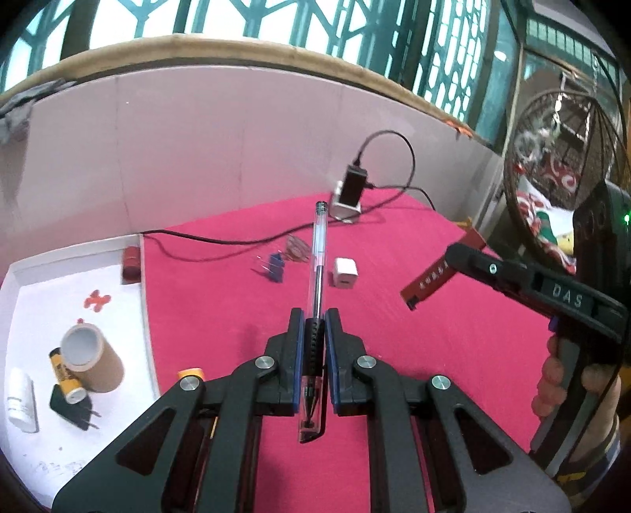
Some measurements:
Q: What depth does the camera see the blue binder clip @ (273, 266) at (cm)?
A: 28.9 centimeters
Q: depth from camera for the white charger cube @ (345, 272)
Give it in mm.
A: 297 millimeters
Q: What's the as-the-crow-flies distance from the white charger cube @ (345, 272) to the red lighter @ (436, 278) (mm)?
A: 140 millimeters
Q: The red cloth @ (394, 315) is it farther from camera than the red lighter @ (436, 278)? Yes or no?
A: yes
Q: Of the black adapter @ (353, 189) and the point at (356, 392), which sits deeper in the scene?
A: the black adapter @ (353, 189)
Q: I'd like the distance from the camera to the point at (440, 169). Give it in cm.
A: 84.7 centimeters
